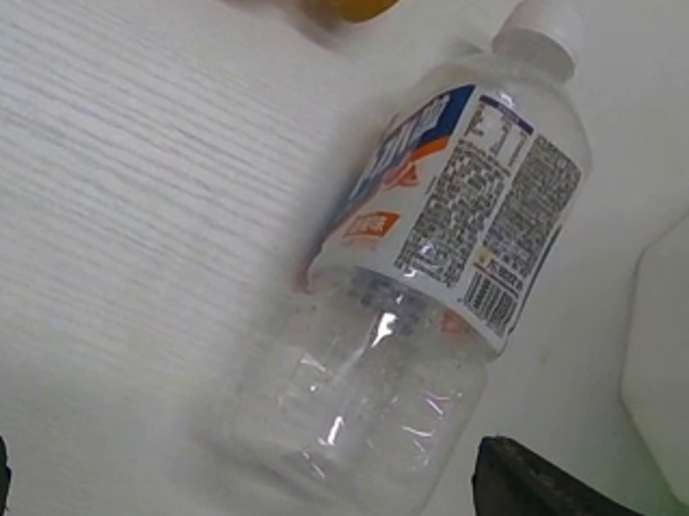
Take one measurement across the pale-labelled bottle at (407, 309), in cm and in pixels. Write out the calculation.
True size ≈ 20.1 cm
Opposite edges: (300, 499), (572, 18)
Size in the image = √((572 − 300)² + (499 − 18)²) = 553 px
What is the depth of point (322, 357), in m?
0.305
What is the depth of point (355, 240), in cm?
27.6
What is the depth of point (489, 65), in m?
0.280
